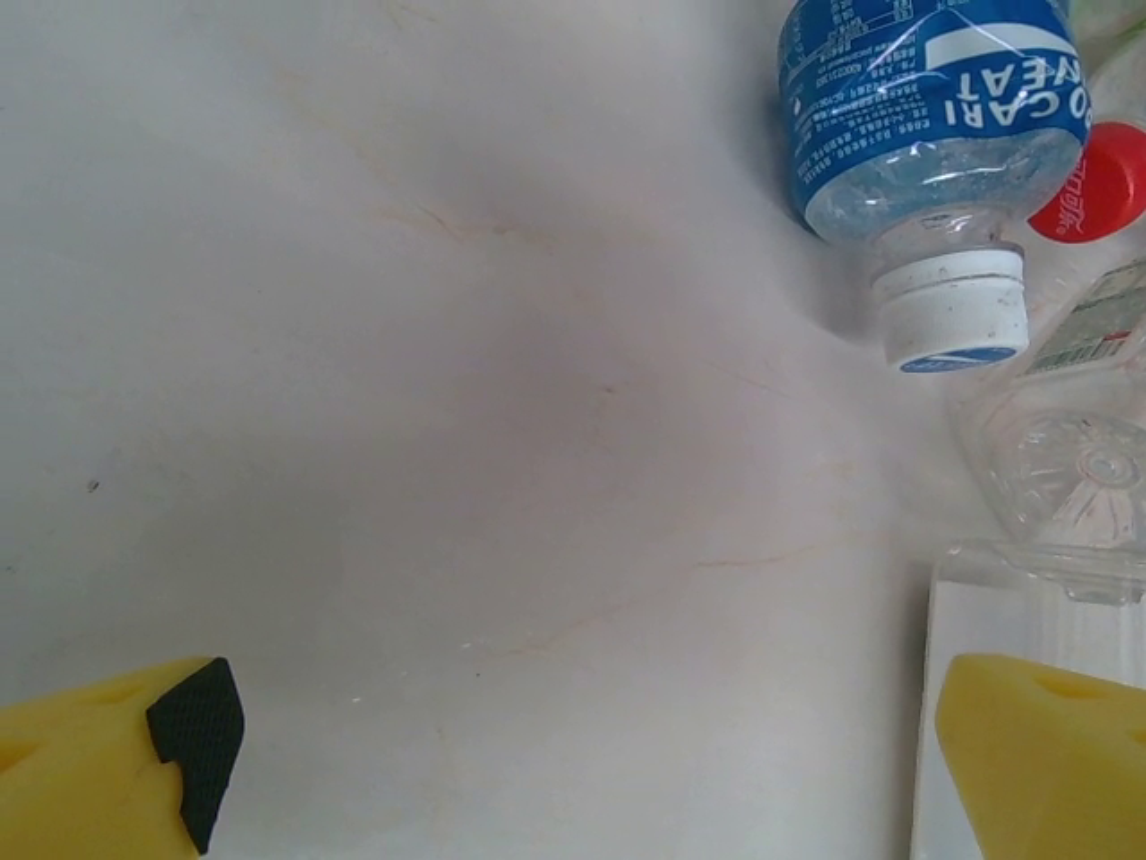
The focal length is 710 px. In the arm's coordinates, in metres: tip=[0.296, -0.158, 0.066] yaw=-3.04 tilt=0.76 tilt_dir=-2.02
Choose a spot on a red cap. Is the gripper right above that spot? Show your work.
Red cap: pixel (1100, 201)
Spot straight below the gripper: (473, 650)
Gap right in the picture: about 0.160 m
Gap up in the picture: about 0.109 m
Picture right, in the arm's axes = (cos(yaw), sin(yaw)) = (cos(-3.04), sin(-3.04)) = (-0.995, -0.101)
Picture up, in the arm's axes = (-sin(yaw), cos(yaw)) = (0.101, -0.995)
Move = gap right * picture right + gap up * picture up = 0.160 * (-0.995, -0.101) + 0.109 * (0.101, -0.995) = (-0.148, -0.125) m
New position = tip + move = (0.296, -0.158) + (-0.148, -0.125) = (0.148, -0.283) m
Length of the move = sqrt((-0.148)^2 + (-0.125)^2) = 0.194 m
Lined up (within 0.02 m)? 0.194 >= 0.02, so no
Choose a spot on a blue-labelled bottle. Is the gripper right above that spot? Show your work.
Blue-labelled bottle: pixel (937, 115)
Spot straight below the gripper: (473, 650)
Gap right in the picture: about 0.085 m
Gap up in the picture: about 0.109 m
Picture right, in the arm's axes = (cos(yaw), sin(yaw)) = (cos(-3.04), sin(-3.04)) = (-0.995, -0.101)
Picture up, in the arm's axes = (-sin(yaw), cos(yaw)) = (0.101, -0.995)
Move = gap right * picture right + gap up * picture up = 0.085 * (-0.995, -0.101) + 0.109 * (0.101, -0.995) = (-0.074, -0.117) m
New position = tip + move = (0.296, -0.158) + (-0.074, -0.117) = (0.222, -0.275) m
Length of the move = sqrt((-0.074)^2 + (-0.117)^2) = 0.138 m
Lined up (within 0.02 m)? 0.138 >= 0.02, so no
